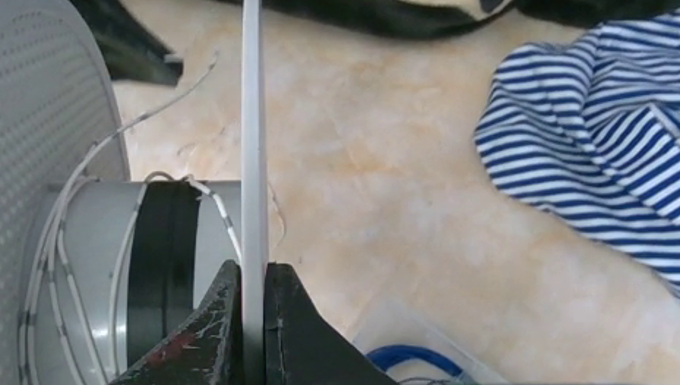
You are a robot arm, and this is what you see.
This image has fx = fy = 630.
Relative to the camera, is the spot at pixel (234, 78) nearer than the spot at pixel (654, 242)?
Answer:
no
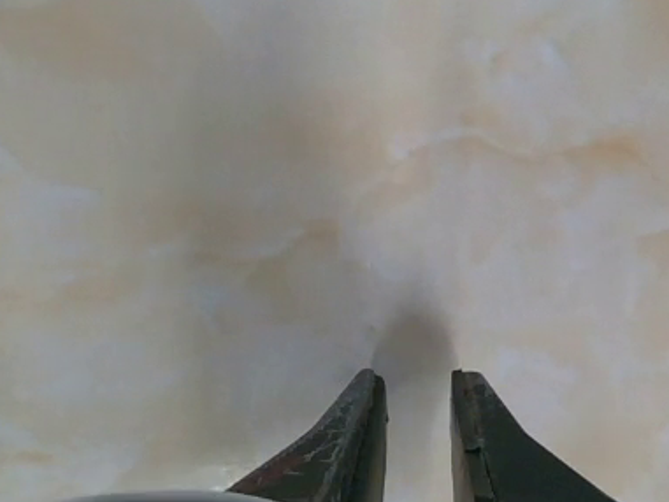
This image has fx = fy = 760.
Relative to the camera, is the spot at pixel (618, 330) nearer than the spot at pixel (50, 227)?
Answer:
no
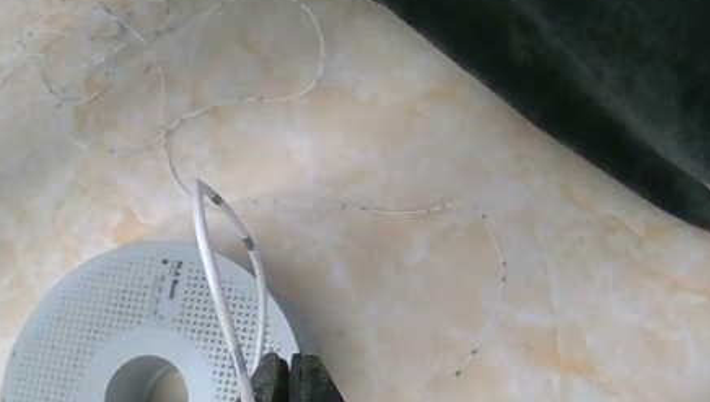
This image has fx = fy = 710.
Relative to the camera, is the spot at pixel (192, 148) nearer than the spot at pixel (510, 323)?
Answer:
no
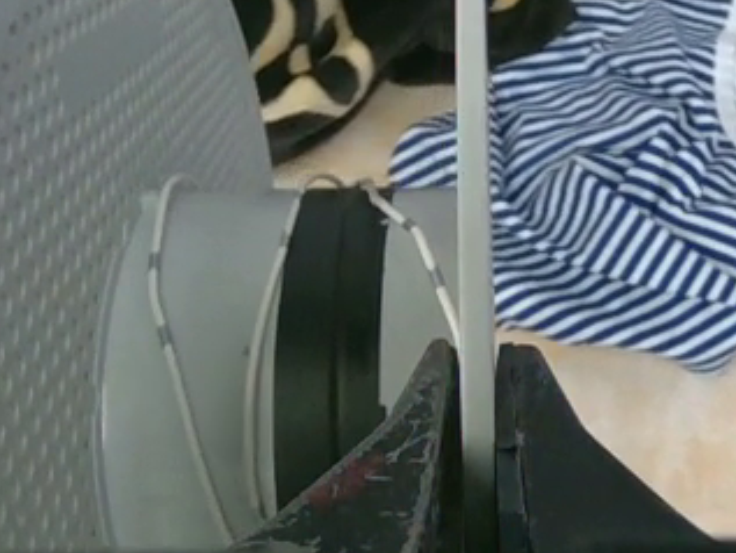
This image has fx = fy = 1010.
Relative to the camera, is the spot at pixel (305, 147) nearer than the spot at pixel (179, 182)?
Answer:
no
